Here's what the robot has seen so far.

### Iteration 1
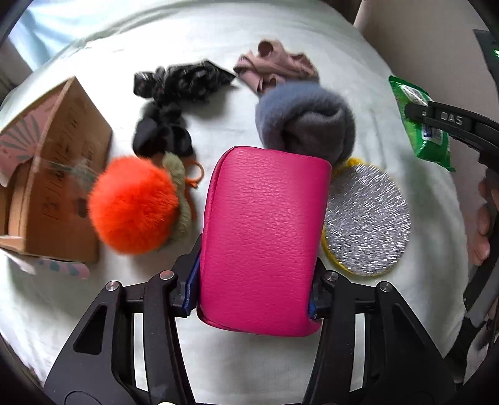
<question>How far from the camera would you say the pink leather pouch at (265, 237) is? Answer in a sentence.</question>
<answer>The range from the camera to the pink leather pouch at (265, 237) is 78 mm.</answer>
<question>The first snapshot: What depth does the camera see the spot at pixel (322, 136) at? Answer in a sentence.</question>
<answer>The range from the camera to the spot at pixel (322, 136) is 121 mm.</answer>

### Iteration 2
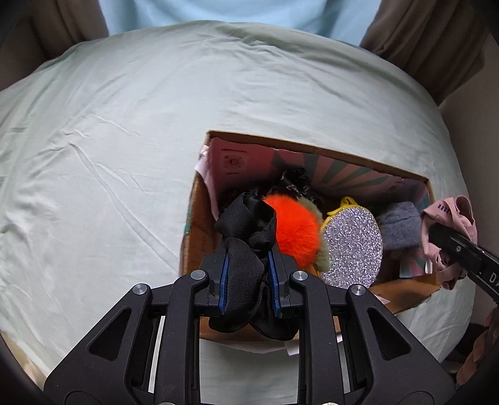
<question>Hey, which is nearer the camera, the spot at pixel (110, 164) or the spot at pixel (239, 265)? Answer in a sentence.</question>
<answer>Weighing the spot at pixel (110, 164) against the spot at pixel (239, 265) for camera distance, the nearer is the spot at pixel (239, 265).</answer>
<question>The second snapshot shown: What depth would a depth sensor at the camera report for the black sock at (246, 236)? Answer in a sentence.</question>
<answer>From the look of it, the black sock at (246, 236) is 104 mm from the camera.</answer>
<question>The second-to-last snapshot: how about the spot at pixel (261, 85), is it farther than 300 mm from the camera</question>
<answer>No</answer>
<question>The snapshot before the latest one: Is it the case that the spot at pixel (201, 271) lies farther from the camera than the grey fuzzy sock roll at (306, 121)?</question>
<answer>No</answer>
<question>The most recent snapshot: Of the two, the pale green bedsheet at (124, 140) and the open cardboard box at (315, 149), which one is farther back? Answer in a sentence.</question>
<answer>Of the pale green bedsheet at (124, 140) and the open cardboard box at (315, 149), the more distant from the viewpoint is the pale green bedsheet.</answer>
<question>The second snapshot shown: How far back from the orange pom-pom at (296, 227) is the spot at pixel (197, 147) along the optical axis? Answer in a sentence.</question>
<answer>From the viewpoint, the spot at pixel (197, 147) is farther than the orange pom-pom at (296, 227) by approximately 108 mm.</answer>
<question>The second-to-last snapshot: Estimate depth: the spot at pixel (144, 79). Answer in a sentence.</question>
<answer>The camera's distance to the spot at pixel (144, 79) comes out to 156 mm.</answer>
